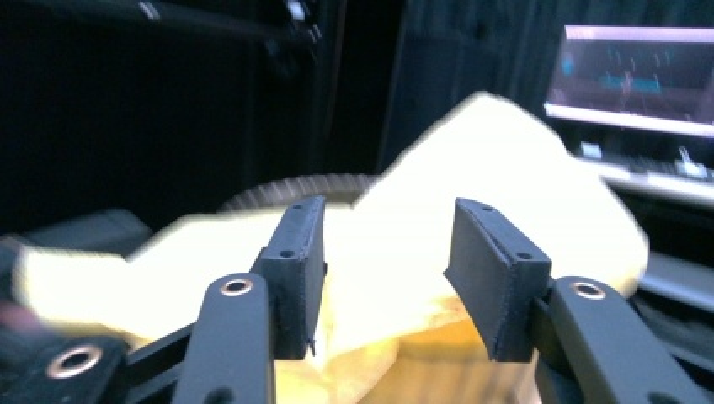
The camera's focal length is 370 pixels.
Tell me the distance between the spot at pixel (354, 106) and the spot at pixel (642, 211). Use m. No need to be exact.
1.3 meters

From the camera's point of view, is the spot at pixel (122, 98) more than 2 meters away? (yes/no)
No

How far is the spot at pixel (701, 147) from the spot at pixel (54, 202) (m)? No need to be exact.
2.2 meters

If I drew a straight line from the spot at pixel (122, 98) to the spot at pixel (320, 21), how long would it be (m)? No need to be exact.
0.7 meters

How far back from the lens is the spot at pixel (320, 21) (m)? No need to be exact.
1.4 meters

